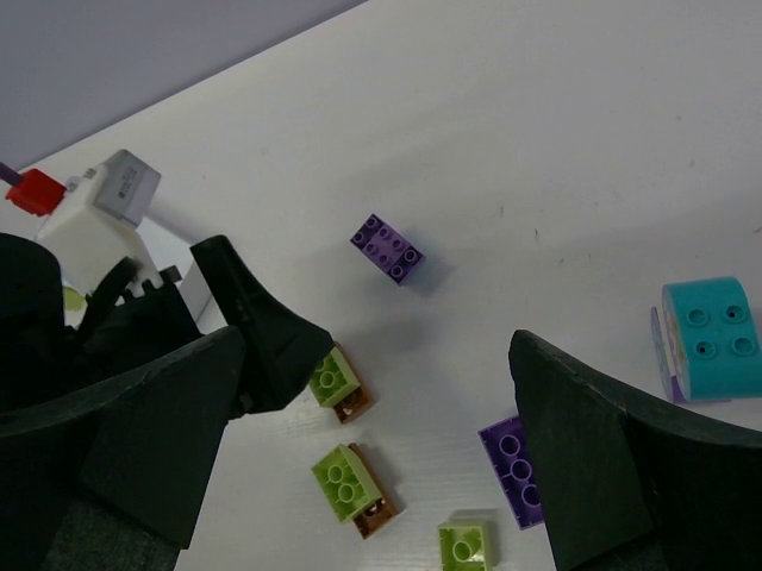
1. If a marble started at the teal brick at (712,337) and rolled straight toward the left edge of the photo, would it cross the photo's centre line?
yes
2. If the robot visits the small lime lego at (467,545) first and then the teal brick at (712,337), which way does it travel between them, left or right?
right
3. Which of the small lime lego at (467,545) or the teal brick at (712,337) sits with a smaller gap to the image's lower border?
the small lime lego
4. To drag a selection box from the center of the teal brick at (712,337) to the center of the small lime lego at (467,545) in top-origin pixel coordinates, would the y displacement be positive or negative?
positive
